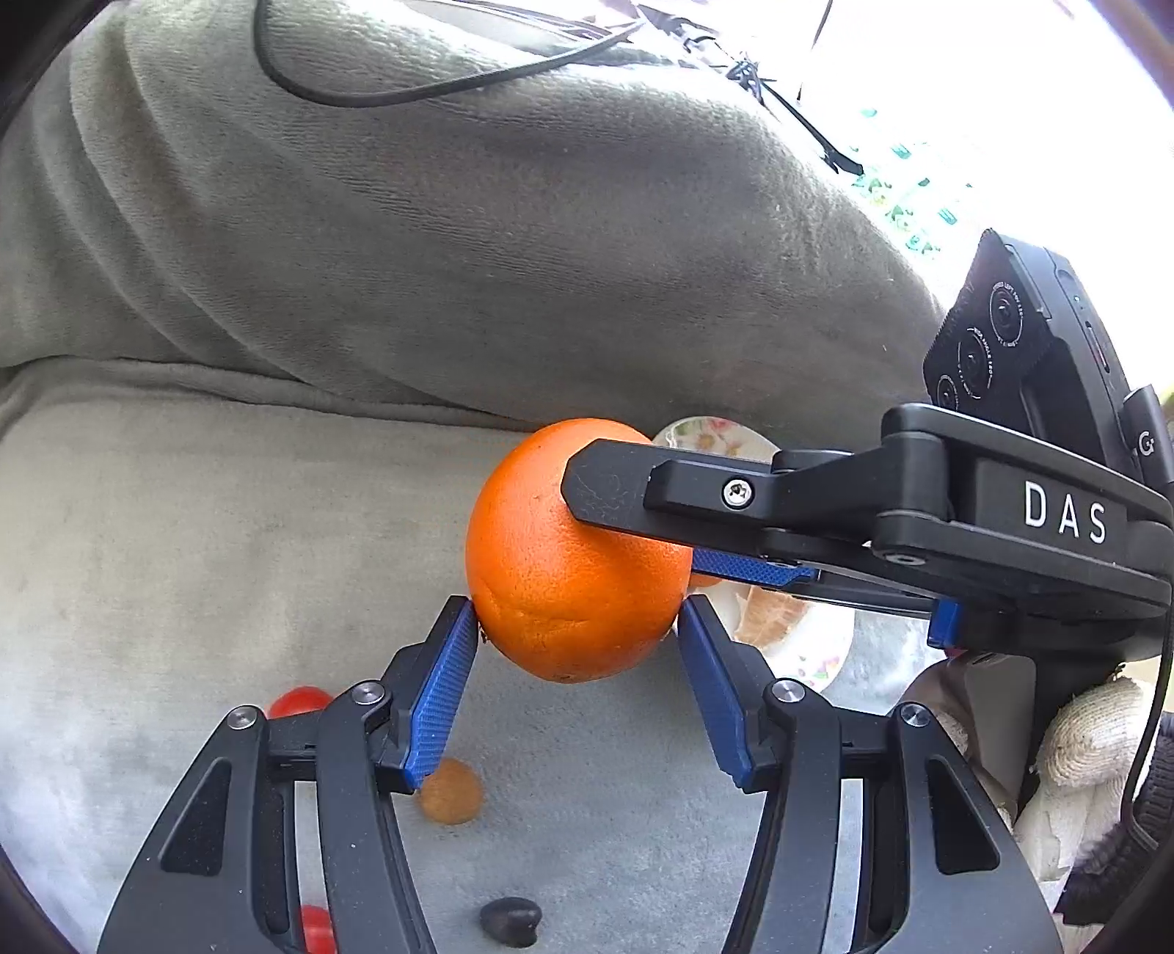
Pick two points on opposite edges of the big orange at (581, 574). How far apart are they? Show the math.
Real size: about 6.2 cm
Endpoints: (527, 437), (619, 671)
Size in pixels = sqrt((619 - 527)^2 + (671 - 437)^2) = 251 px
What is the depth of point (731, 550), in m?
0.08
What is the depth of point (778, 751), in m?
0.06
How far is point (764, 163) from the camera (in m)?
0.12
